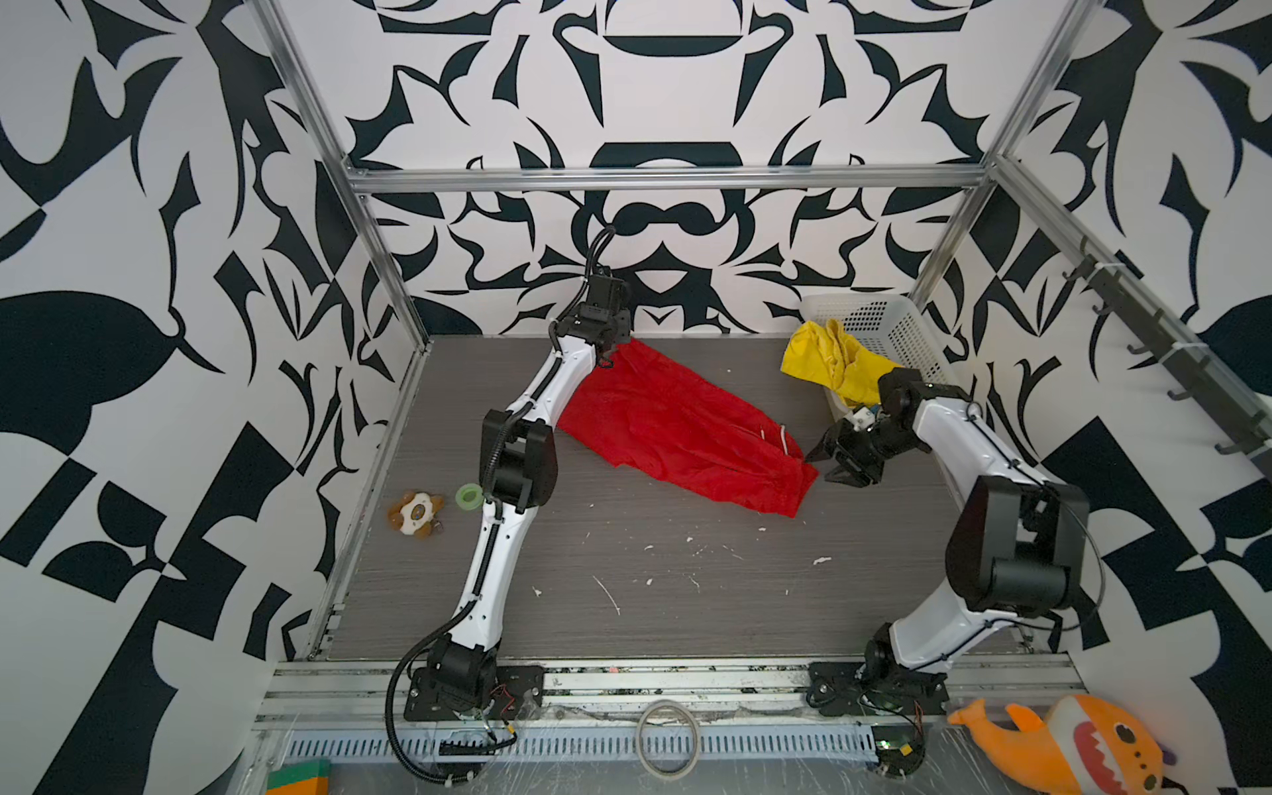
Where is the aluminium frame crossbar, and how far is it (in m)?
(973, 178), 0.960 m
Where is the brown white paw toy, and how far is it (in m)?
(417, 513), 0.912 m
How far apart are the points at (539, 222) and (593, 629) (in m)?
0.78
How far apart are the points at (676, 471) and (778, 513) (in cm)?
20.3
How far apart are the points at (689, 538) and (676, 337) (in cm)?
53.7
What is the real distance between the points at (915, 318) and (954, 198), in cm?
26.6
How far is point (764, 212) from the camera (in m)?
1.04
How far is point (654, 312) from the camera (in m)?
1.24
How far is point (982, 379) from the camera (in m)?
0.99
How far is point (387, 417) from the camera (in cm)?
115.9
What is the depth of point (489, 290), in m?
1.18
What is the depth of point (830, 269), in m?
1.15
